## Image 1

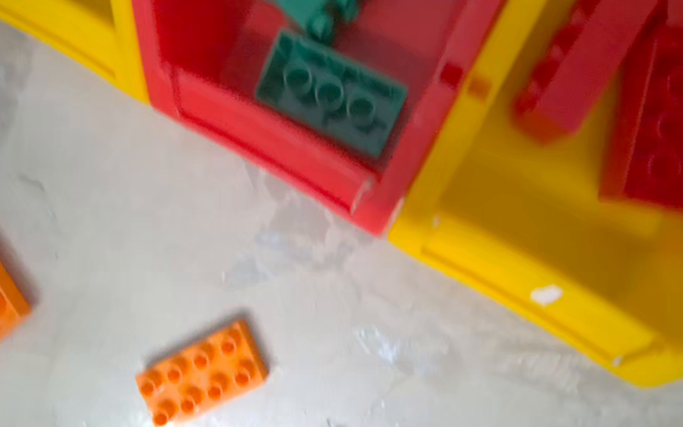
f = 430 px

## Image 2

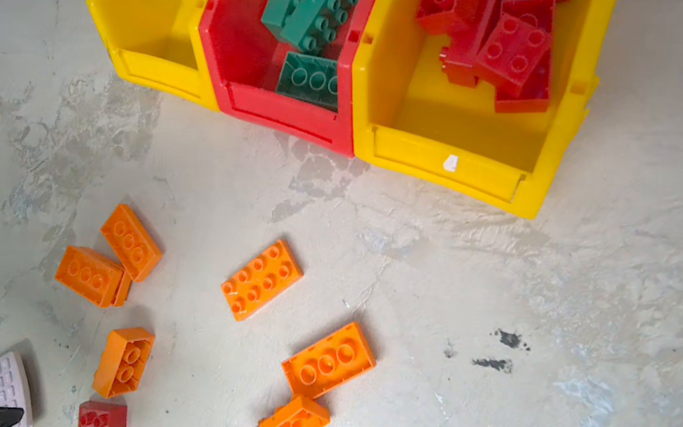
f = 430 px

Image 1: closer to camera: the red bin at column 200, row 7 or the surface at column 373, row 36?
It looks like the red bin at column 200, row 7 is nearer.
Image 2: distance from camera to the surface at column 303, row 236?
Somewhere near 33.9 cm.
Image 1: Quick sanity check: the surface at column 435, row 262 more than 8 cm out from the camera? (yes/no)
yes
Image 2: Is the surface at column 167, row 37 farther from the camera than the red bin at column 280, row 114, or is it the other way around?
It's the surface at column 167, row 37.
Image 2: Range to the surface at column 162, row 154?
I'd say 39.9 cm.
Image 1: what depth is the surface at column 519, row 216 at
20.8 cm, roughly.
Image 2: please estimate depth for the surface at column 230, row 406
34.0 cm.
